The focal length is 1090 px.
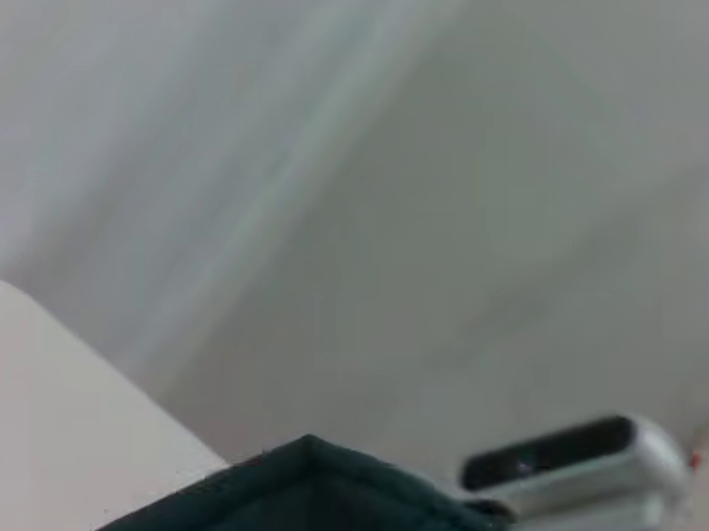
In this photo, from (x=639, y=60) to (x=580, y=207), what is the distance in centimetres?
22.2

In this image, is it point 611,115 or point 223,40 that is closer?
point 223,40

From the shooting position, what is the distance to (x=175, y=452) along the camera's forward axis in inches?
30.56

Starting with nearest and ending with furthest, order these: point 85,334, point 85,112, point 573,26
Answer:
point 85,112 < point 85,334 < point 573,26

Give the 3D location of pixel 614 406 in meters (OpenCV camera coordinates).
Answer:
(0.373, 0.202, 1.581)

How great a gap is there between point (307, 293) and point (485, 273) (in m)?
0.257

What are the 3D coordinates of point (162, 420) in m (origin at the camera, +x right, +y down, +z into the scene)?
(-0.140, 0.113, 0.807)

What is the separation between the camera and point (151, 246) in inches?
43.43

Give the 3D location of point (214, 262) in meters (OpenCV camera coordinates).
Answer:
(-0.176, -0.004, 1.380)

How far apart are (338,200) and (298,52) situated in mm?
513

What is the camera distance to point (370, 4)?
3.816 ft

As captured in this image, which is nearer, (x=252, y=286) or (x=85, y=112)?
(x=85, y=112)

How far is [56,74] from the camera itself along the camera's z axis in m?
0.670

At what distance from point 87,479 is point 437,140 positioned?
0.984 meters

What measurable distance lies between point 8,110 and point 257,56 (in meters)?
0.346

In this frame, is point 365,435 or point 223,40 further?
point 365,435

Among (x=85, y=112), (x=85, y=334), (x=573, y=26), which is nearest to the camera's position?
(x=85, y=112)

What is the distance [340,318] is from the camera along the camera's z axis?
1582mm

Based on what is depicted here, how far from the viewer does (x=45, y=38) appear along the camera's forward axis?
2.062ft

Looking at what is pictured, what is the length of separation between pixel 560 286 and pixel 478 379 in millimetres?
179

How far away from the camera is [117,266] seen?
105.5 centimetres

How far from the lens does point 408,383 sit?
1.587 m

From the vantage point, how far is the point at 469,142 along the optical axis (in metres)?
1.548
